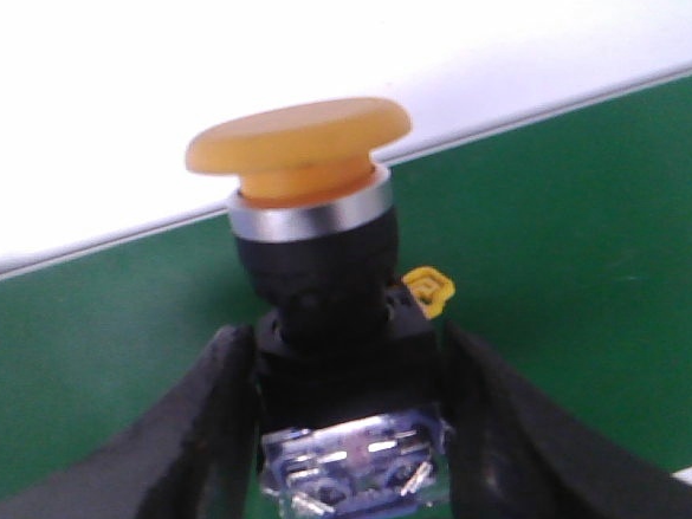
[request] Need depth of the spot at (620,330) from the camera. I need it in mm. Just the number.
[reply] 232
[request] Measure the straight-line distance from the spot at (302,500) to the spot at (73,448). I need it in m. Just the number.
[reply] 0.14
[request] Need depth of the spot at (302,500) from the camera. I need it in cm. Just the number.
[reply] 12
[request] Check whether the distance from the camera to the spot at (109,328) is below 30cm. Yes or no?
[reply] Yes
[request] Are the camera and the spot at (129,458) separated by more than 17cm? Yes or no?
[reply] No
